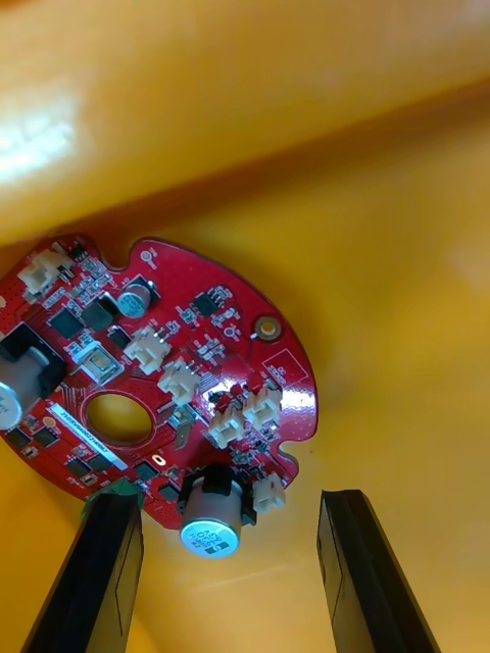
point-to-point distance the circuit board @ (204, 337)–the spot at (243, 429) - 25 mm
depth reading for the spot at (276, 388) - 101 mm
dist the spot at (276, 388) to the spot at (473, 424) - 69 mm
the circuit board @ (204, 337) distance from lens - 96 mm
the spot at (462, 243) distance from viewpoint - 101 mm
